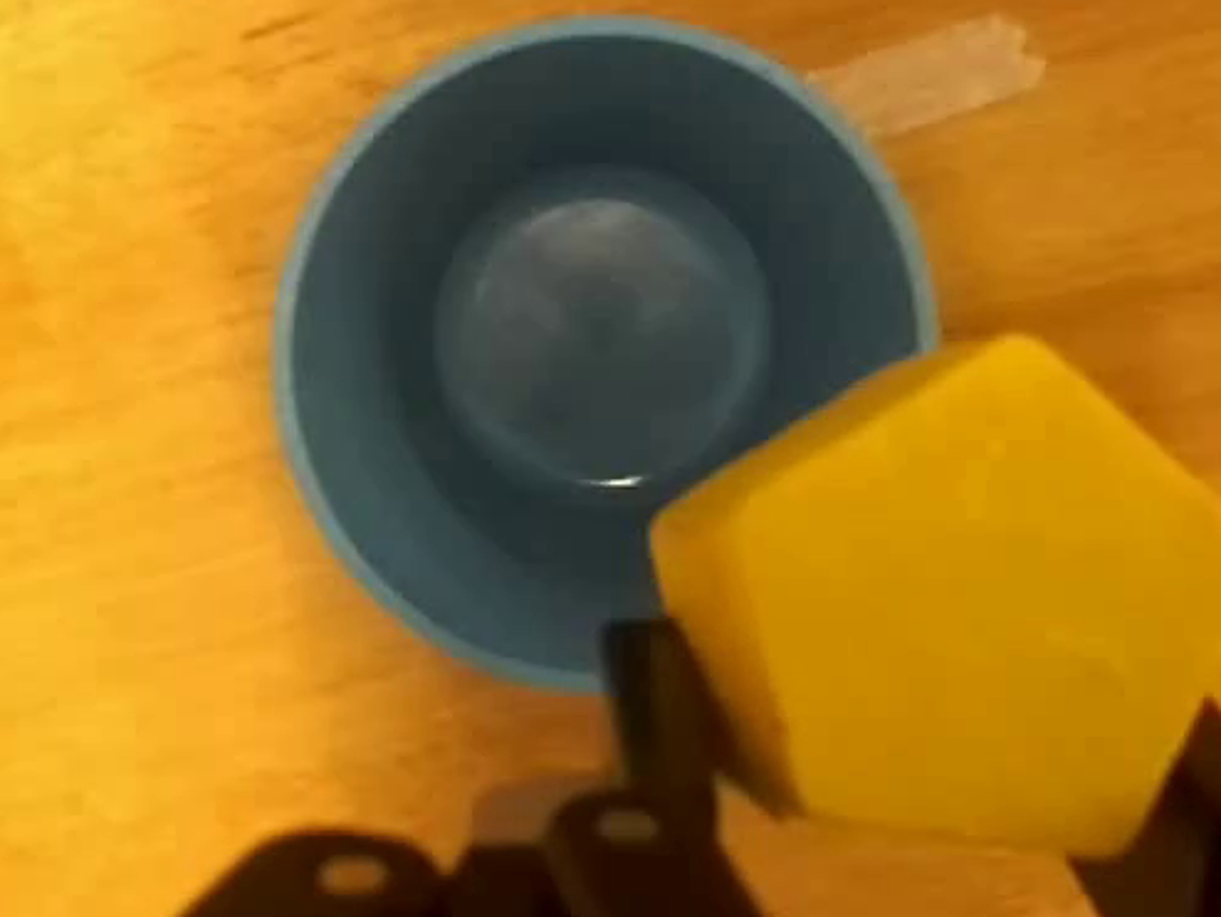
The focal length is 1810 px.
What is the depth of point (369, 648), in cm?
30.6
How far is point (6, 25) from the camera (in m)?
0.294
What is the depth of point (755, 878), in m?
0.310
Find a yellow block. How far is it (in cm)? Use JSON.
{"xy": [960, 577], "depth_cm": 13.8}
